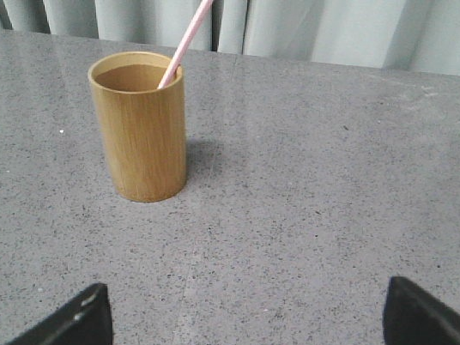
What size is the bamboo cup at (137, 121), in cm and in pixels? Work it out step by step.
Actual size ≈ 14.6 cm
Edges: (134, 51), (142, 201)
Size in pixels = √((142 - 134)² + (201 - 51)²) = 150 px
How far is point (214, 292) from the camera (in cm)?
36.6
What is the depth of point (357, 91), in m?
0.64
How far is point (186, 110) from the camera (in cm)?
57.5
